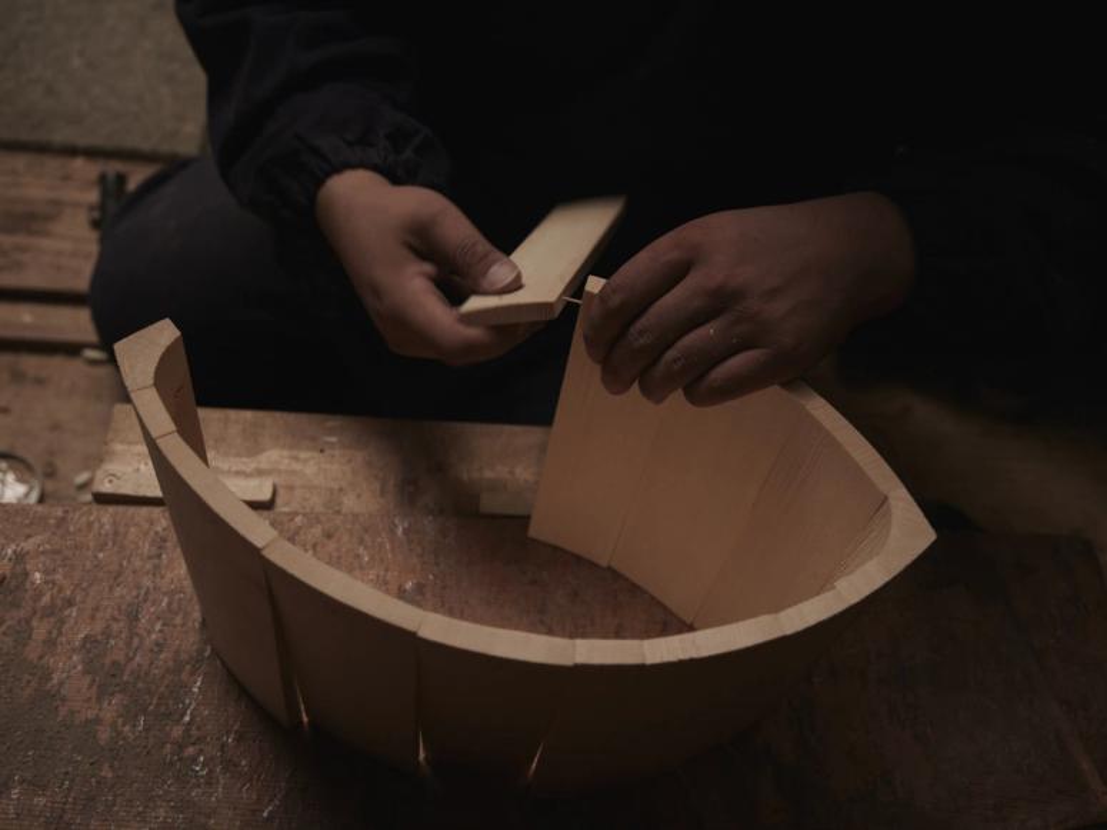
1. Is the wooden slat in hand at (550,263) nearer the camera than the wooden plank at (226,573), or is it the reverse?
The wooden plank is in front.
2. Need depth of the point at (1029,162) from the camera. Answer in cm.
I'd estimate 60.6 centimetres.
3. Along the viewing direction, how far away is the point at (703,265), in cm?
It's 55.2 centimetres away.
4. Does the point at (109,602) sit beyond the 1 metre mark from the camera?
No
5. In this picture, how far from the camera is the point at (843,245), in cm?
Somewhere near 57.3 centimetres.
